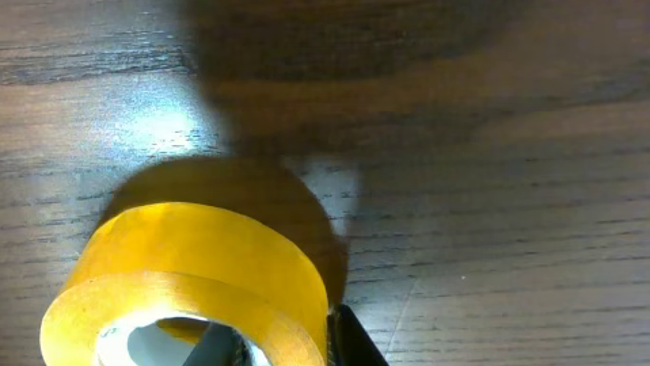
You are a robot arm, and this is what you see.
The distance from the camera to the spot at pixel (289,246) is 87 mm.
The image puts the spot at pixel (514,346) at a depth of 109 mm.
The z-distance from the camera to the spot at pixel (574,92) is 73 mm.
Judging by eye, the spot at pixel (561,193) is 84 mm from the camera.
